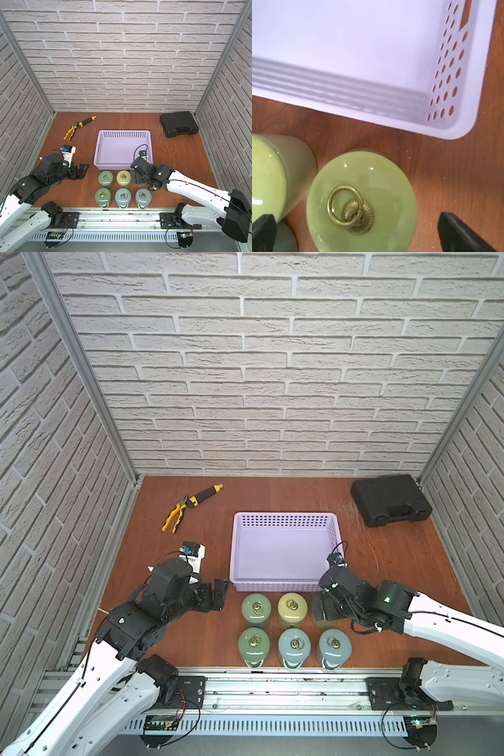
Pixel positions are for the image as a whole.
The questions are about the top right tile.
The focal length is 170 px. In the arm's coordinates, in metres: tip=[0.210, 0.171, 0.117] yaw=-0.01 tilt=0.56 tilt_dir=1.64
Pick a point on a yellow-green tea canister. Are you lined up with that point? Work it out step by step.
Yellow-green tea canister: at (375, 178)
Where the gripper would land: (360, 215)
Error right in the picture ≈ 0.010 m
Error up in the picture ≈ 0.020 m
Picture right, in the arm's axes = (cos(yaw), sin(yaw)) = (cos(-0.01), sin(-0.01)) = (1.000, -0.010)
Picture up, in the arm's axes = (-sin(yaw), cos(yaw)) = (0.010, 1.000)
Move = error right × picture right + error up × picture up = 0.010 × (1.000, -0.010) + 0.020 × (0.010, 1.000) = (0.010, 0.020) m
Target = tip + move = (0.210, 0.171) + (0.010, 0.020) = (0.220, 0.191) m
Length of the move = √(0.010² + 0.020²) = 0.022 m
Lined up (within 0.02 m)? 0.022 ≥ 0.02, so no
